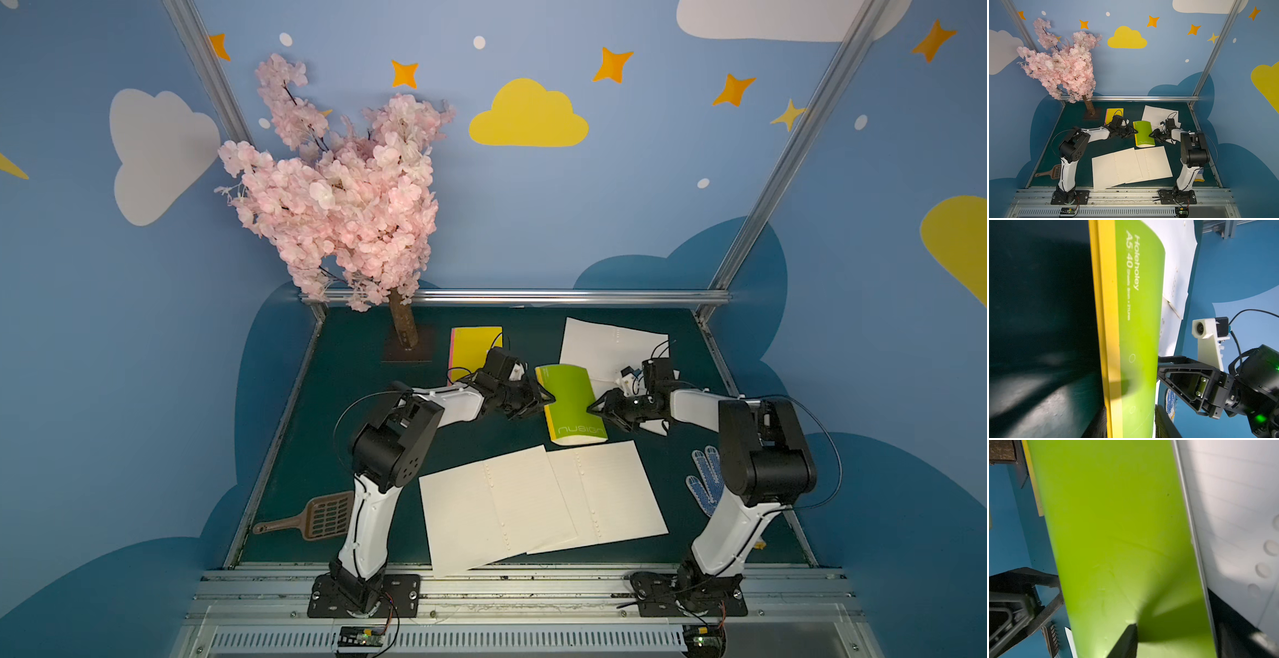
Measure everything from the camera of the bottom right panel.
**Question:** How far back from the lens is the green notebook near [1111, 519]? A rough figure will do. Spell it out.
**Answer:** Ten centimetres.

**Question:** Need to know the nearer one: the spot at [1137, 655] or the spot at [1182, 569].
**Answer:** The spot at [1182, 569].

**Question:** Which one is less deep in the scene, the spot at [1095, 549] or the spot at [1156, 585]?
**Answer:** The spot at [1156, 585].

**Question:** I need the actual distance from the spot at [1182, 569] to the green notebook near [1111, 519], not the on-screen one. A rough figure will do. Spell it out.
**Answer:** Five centimetres.

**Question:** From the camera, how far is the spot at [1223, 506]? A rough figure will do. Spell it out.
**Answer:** Seven centimetres.

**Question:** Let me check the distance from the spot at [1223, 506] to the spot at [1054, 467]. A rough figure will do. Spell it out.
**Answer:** Eleven centimetres.

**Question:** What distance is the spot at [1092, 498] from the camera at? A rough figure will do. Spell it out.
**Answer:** Eleven centimetres.

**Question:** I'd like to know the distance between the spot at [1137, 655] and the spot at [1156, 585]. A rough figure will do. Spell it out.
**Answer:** Four centimetres.

